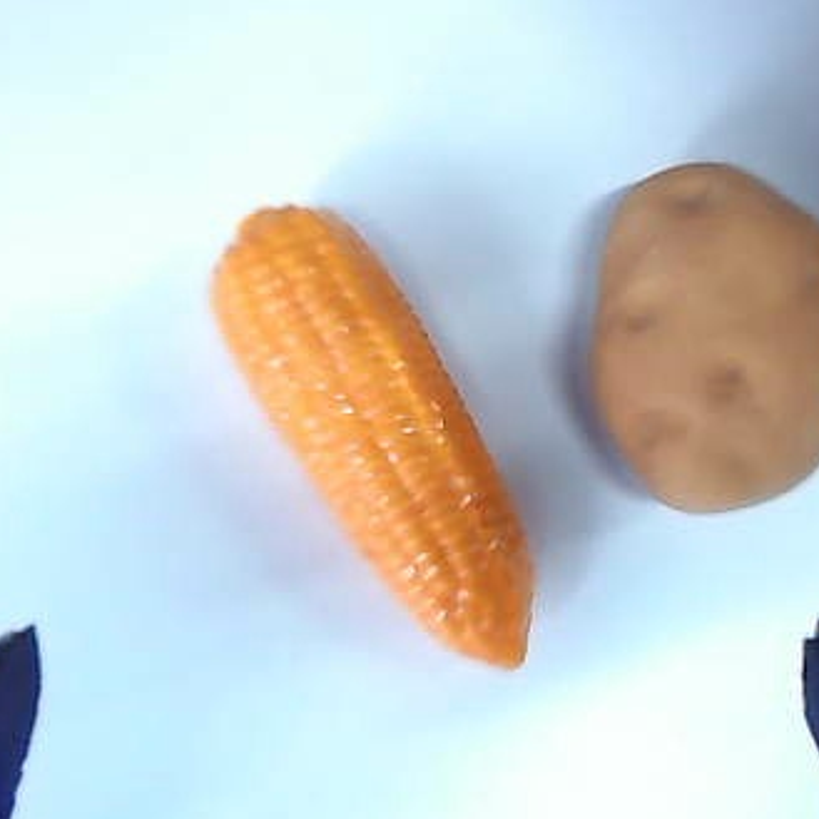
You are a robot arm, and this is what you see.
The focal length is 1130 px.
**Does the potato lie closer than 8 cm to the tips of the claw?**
no

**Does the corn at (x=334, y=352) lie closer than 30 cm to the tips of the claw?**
yes

